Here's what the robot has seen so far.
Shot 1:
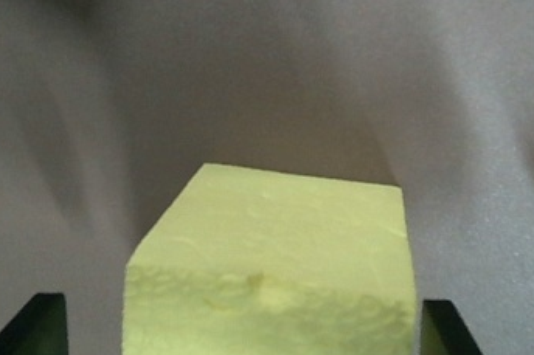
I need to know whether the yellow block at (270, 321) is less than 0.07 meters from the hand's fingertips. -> yes
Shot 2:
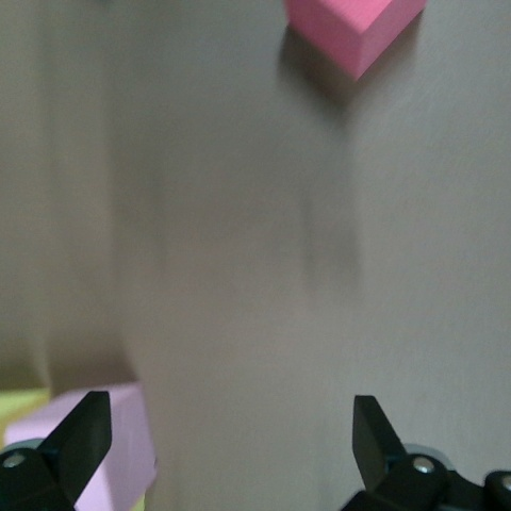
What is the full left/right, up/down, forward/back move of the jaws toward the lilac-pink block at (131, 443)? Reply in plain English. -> For the jaws to reach the lilac-pink block at (131, 443), they need to travel 0.070 meters left, 0.061 meters down and 0.089 meters forward.
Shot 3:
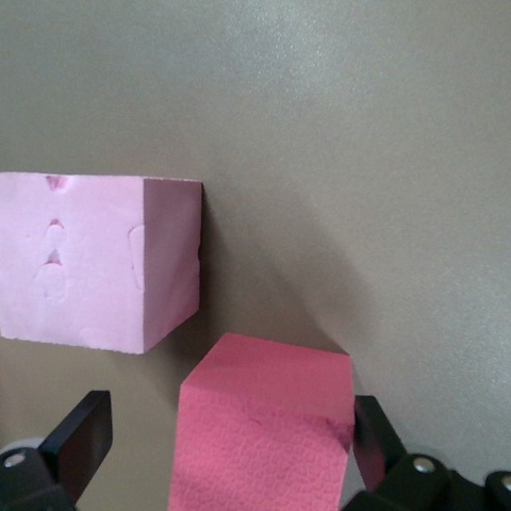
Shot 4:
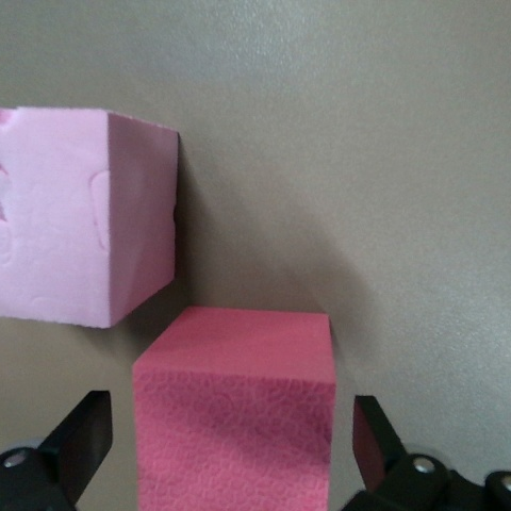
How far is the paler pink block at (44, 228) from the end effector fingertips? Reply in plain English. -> The gap between the jaw tips and the paler pink block at (44, 228) is about 0.100 meters.
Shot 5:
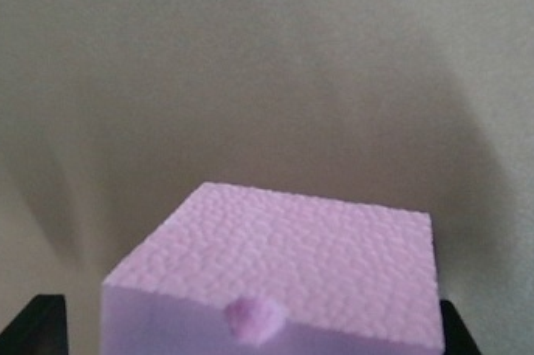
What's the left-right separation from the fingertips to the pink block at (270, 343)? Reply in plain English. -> The TCP must translate sideways to align with the pink block at (270, 343), by 0.008 meters right.
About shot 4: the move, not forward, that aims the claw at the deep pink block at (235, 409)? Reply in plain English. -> The gripper is lined up with the deep pink block at (235, 409) once it moves 0.004 meters right and 0.023 meters up.
